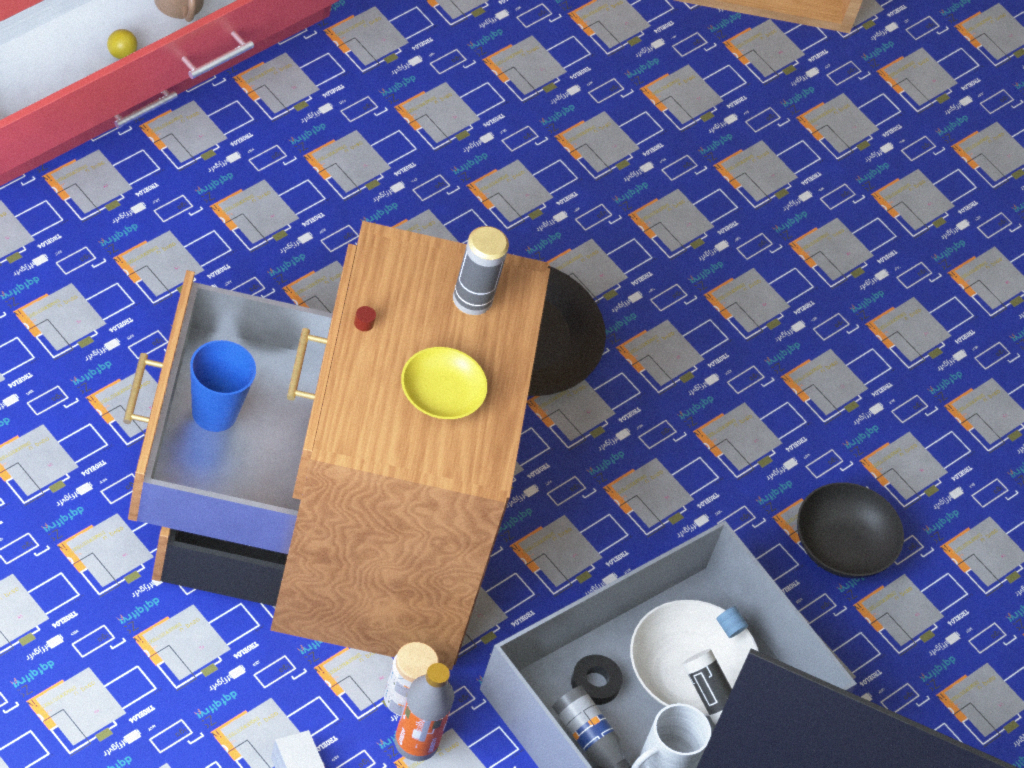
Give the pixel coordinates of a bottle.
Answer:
(590, 729)

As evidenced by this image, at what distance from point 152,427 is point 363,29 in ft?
3.396

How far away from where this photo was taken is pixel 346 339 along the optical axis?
15.429 ft

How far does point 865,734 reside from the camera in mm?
4512

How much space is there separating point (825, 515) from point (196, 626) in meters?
0.933

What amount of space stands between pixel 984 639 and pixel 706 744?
1.709 ft

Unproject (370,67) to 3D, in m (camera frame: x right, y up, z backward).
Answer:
(-0.216, 0.484, -5.528)

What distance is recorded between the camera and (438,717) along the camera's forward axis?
15.652 feet

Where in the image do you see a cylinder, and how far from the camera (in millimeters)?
(365, 318), 4701 millimeters

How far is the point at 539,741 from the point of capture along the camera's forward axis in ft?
15.933

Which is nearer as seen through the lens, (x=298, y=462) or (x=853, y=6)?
(x=298, y=462)

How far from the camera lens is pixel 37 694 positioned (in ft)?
15.821

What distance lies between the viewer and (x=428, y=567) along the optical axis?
15.594 ft

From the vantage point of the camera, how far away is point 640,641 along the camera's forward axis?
4992mm

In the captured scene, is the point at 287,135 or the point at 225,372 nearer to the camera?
the point at 225,372

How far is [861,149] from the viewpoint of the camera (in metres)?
5.606

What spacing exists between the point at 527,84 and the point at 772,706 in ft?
4.497

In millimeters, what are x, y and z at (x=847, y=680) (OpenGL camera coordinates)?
(457, -404, -4920)

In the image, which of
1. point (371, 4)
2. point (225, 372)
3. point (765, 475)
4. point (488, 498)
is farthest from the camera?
point (371, 4)
